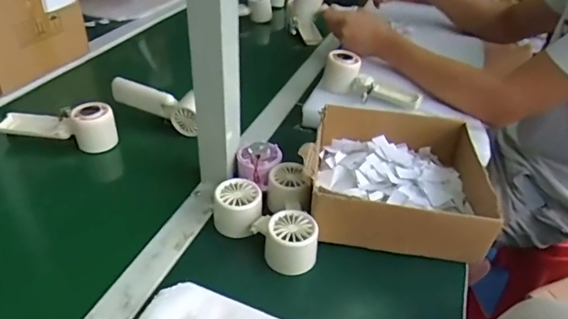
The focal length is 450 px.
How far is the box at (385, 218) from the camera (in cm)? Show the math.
Opposite edges: (310, 200), (497, 198)
Physical size ≈ 23.0 cm
Size in the image = √((497 - 310)² + (200 - 198)²) = 187 px
Depth = focal length × physical size / size in the image = 450 × 23.0 / 187 = 55.3 cm
